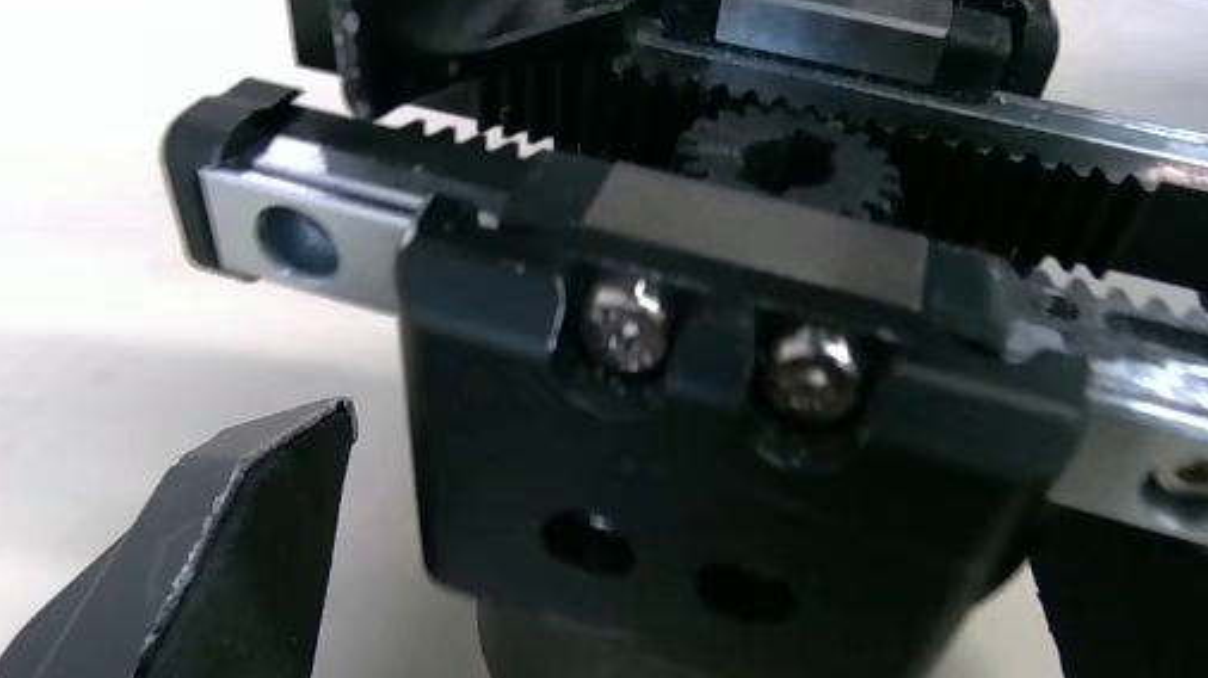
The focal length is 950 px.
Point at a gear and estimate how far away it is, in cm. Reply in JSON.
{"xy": [805, 158], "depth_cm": 7.2}
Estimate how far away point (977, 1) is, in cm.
7.7
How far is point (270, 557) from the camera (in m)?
0.07
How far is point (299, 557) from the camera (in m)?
0.08
